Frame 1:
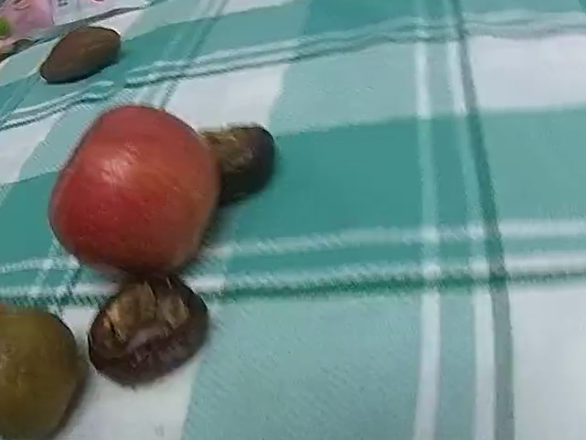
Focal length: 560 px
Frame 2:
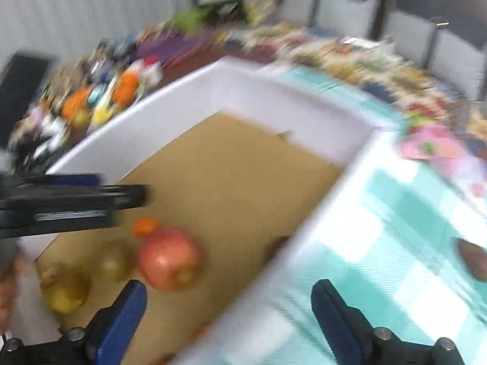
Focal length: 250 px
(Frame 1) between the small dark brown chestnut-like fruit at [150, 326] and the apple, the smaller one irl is the small dark brown chestnut-like fruit.
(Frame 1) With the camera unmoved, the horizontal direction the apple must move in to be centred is right.
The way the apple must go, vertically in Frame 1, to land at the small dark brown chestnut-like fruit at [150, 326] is down.
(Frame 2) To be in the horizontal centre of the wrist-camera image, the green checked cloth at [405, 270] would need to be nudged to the left.
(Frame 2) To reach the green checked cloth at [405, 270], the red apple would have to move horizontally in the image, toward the right.
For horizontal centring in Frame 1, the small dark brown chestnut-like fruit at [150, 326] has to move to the right.
